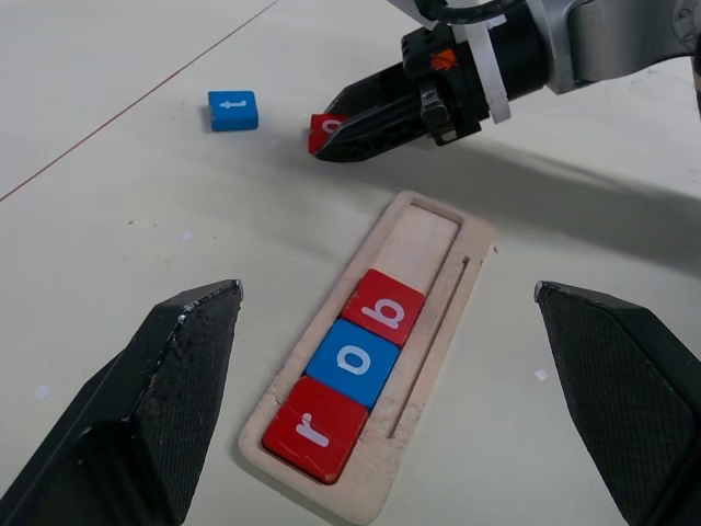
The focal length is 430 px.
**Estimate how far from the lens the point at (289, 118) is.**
11.1 in

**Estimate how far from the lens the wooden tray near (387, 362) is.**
7.3 in

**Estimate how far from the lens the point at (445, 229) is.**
9.3 in

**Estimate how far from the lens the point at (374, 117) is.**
9.7 in

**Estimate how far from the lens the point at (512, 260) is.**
9.2 in

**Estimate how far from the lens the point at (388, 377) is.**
7.2 in

